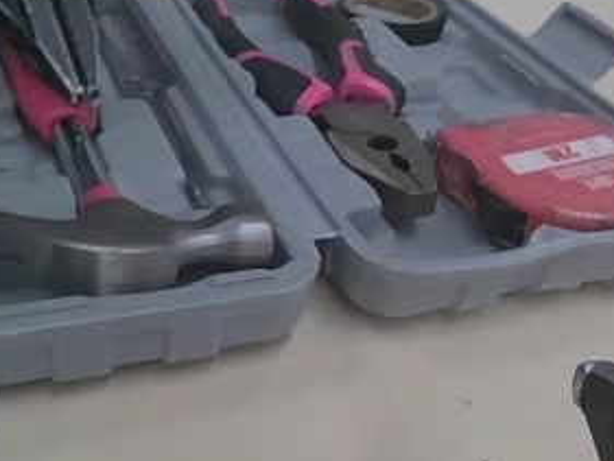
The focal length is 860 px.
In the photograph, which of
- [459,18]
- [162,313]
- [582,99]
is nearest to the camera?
[162,313]

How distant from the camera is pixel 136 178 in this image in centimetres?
23.3

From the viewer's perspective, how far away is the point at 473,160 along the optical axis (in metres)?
0.254

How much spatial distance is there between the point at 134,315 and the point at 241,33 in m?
0.162

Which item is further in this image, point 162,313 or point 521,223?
point 521,223

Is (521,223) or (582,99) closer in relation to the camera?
(521,223)

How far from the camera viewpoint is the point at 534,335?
231 mm

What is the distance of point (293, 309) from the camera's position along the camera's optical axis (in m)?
0.200

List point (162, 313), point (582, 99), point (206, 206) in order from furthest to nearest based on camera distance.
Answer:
point (582, 99) → point (206, 206) → point (162, 313)

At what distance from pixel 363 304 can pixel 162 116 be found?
0.093m

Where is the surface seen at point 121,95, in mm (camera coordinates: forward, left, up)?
(279, 61, 44)

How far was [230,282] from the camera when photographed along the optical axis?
19.3cm

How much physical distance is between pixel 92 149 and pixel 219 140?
0.036 m

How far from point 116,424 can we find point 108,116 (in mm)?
107

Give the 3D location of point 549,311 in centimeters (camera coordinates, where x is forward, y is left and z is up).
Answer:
(23.8, -6.5, -2.2)

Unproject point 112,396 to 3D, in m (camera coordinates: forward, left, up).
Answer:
(0.190, 0.045, -0.038)

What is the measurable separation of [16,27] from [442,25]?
177 millimetres

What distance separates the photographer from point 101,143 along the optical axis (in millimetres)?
245

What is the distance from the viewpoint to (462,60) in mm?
341

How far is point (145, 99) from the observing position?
0.901 feet

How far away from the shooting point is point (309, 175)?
0.786ft

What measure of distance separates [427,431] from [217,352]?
0.174 ft
